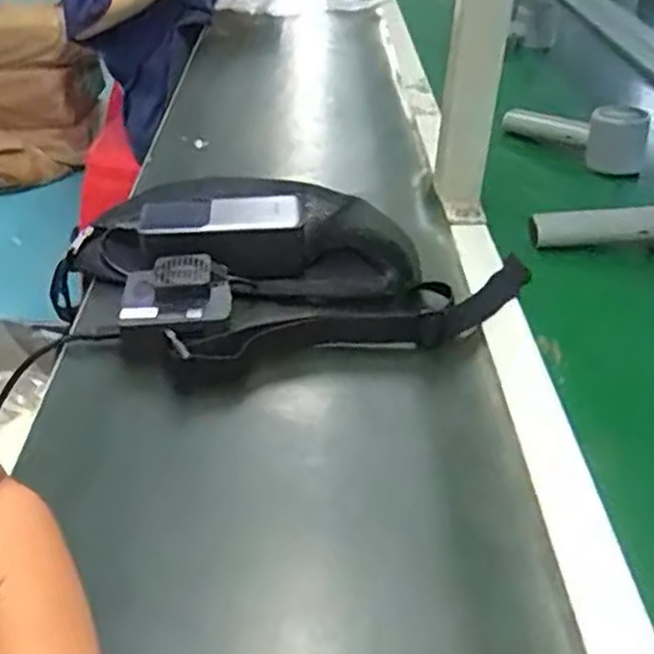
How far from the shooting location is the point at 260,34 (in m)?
1.348

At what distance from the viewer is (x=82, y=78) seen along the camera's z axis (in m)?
2.711

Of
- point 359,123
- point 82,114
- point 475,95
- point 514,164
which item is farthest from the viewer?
point 82,114

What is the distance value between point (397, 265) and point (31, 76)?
235.5cm

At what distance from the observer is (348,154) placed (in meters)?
0.994

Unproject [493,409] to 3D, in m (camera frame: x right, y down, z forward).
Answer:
(0.103, 0.051, 0.491)

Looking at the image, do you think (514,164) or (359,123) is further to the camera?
(359,123)

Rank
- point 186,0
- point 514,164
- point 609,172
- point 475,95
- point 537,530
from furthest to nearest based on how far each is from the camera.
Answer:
1. point 186,0
2. point 514,164
3. point 609,172
4. point 475,95
5. point 537,530

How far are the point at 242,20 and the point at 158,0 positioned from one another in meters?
0.155

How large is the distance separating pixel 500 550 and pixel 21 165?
2.400 meters

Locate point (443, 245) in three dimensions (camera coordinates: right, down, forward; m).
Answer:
(0.100, -0.070, 0.671)

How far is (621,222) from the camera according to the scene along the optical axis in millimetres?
673

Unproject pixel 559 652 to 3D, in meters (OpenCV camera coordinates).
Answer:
(0.104, 0.146, 0.363)

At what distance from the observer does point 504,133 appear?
911 mm

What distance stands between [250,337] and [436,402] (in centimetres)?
14.0

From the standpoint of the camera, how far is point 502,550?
0.413m

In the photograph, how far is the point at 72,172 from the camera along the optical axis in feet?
8.128

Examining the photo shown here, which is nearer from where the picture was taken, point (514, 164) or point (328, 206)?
point (328, 206)

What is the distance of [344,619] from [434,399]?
0.162 metres

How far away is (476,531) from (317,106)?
88.7cm

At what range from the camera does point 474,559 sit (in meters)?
0.413

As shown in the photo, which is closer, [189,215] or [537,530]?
[537,530]

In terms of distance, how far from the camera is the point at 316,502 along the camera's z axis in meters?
0.461
